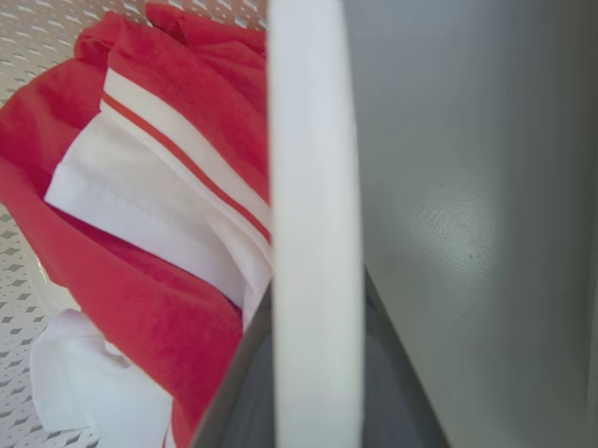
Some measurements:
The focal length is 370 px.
Could you estimate how far the spot at (x=129, y=178) is from the camera?
1) 0.06 metres
2) 0.10 metres
3) 0.21 metres
4) 0.14 metres
4) 0.14 metres
Between the spot at (x=174, y=130) and the spot at (x=175, y=335), what's the distance?
1) 0.07 metres
2) 0.11 metres
1) 0.07 metres
What's the depth to the spot at (x=175, y=335)?
1) 0.07 metres
2) 0.13 metres
2) 0.13 metres
So is the spot at (x=75, y=216) further from the camera than 0.1 metres, would you say?
1) Yes
2) No
1) Yes
Give me the depth of the spot at (x=174, y=130).
1) 0.08 metres
2) 0.02 metres
3) 0.14 metres
4) 0.04 metres
3) 0.14 metres
The spot at (x=144, y=110) is how far from the camera?
1) 0.08 metres
2) 0.14 metres
2) 0.14 metres
Can you tell how far the spot at (x=201, y=132) is from the camera?
1) 0.05 metres
2) 0.13 metres
3) 0.03 metres
4) 0.08 metres
2) 0.13 metres
